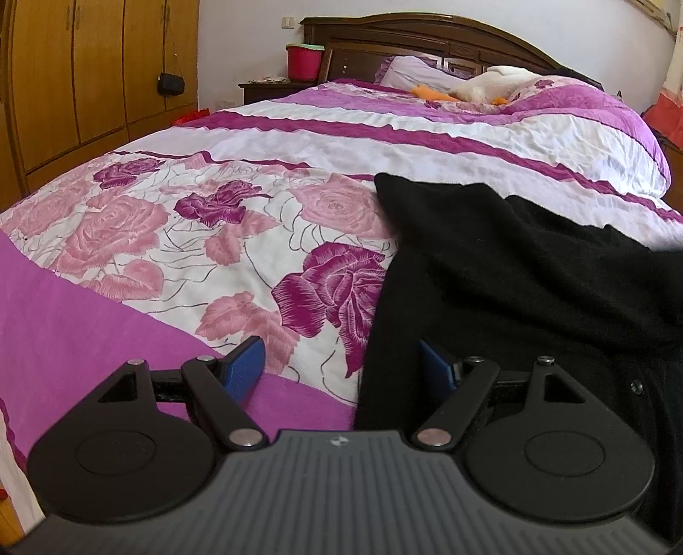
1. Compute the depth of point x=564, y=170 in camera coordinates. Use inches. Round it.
23 inches
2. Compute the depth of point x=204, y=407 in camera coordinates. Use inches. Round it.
3 inches
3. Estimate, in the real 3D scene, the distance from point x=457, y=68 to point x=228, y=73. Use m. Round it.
1.70 metres
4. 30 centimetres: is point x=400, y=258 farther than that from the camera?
No
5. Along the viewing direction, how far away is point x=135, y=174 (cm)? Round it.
36 centimetres
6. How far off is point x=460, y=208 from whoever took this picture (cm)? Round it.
25 centimetres
